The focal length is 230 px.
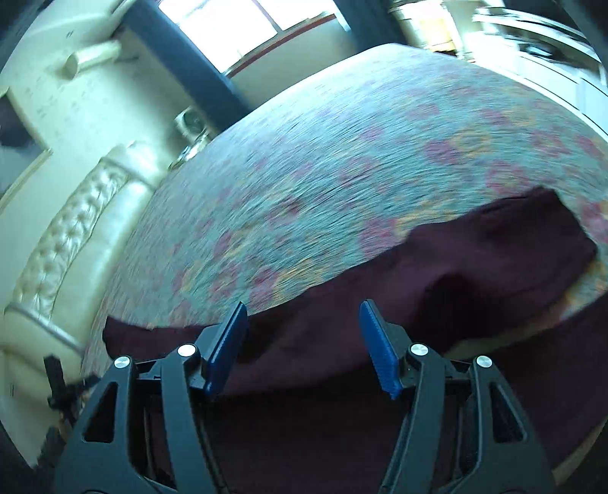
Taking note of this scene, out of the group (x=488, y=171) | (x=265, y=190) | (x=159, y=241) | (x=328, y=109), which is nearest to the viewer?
(x=488, y=171)

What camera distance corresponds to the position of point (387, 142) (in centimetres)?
33.9

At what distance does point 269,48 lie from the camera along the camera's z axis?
6.434 ft

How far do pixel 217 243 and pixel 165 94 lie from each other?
2.99m

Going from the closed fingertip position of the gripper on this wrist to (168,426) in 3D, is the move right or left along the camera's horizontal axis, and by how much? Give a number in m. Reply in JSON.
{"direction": "left", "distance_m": 0.037}

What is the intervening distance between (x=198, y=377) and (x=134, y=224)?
1.63 m

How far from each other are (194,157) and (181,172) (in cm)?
14.5

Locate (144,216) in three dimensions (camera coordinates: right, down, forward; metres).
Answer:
(-1.043, -0.201, 1.261)

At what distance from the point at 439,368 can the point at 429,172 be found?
263 mm

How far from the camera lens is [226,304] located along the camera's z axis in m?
0.33

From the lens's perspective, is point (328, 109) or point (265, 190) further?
point (328, 109)

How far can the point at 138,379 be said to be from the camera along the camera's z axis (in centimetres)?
5.8

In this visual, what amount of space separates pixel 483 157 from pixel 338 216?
0.709 ft

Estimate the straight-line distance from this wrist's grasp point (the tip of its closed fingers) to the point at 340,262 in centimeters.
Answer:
13.8

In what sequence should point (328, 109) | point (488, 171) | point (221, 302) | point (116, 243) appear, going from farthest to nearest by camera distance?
point (116, 243) > point (328, 109) > point (221, 302) > point (488, 171)

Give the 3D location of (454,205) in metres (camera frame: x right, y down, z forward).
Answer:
(0.164, -0.046, 0.215)

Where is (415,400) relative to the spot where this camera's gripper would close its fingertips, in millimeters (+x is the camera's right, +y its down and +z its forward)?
(32, 9, -77)

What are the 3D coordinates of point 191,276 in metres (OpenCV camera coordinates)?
(-0.230, 0.060, 0.437)

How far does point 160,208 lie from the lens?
1.09m

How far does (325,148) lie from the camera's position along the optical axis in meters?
0.43

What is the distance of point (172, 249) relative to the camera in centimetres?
59.7

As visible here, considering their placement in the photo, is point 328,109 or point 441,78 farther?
point 328,109

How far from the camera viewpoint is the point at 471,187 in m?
0.21

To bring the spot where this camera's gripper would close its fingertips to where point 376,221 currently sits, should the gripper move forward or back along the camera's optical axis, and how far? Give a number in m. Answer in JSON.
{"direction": "forward", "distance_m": 0.135}

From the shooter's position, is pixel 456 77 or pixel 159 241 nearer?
pixel 456 77

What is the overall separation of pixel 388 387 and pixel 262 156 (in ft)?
2.06

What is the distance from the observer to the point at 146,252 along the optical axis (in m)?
0.78
